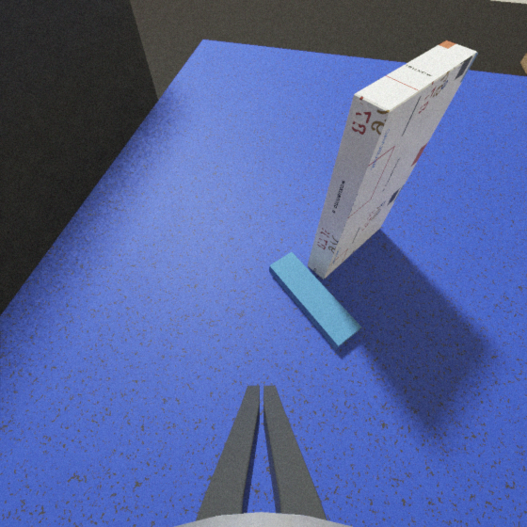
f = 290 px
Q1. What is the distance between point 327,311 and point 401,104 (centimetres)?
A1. 19.3 centimetres

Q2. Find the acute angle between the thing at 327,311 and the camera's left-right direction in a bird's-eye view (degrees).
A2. 54°

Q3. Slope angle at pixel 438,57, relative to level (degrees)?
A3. 0°

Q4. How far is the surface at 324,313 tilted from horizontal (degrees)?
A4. 0°

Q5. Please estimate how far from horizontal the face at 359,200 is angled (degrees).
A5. 90°

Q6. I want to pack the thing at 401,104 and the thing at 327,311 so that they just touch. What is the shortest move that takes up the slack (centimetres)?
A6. 0.9 centimetres

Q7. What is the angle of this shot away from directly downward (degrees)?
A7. 32°

